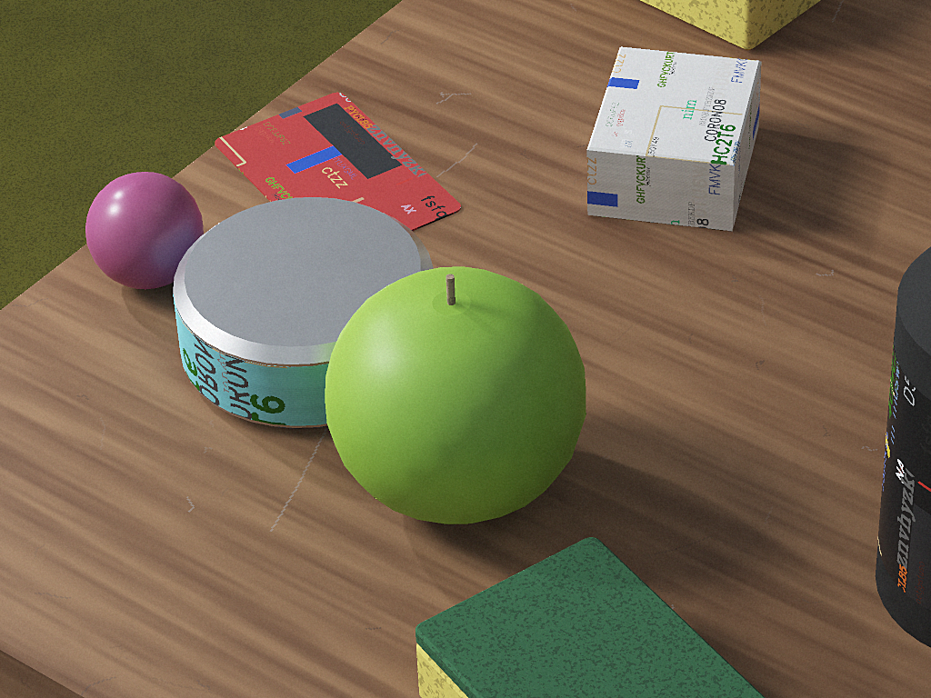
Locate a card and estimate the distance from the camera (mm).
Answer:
(336, 162), 1065 mm

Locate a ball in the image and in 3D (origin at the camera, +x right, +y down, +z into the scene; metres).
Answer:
(142, 229), at (-0.108, -0.040, 0.988)

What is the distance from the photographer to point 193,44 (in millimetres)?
2465

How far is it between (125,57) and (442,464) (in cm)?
162.3

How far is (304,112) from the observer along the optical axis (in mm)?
1089

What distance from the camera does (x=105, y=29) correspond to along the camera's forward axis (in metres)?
2.486

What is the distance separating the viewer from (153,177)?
999 mm

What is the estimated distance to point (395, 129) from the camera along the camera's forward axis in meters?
1.080

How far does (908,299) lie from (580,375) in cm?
11.9

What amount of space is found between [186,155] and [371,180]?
1.309 meters

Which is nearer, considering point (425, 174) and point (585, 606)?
point (585, 606)

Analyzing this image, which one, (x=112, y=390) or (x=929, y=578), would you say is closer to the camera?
(x=929, y=578)

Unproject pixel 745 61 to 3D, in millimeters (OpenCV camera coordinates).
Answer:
(100, -102, 1054)

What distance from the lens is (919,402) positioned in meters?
0.825

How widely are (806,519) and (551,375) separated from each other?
0.098m

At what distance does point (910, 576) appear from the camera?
866mm

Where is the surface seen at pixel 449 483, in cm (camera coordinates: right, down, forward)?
(-0.5, 4.0, 88.2)

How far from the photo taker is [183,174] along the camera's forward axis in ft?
3.491

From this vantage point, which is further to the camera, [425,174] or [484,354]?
[425,174]
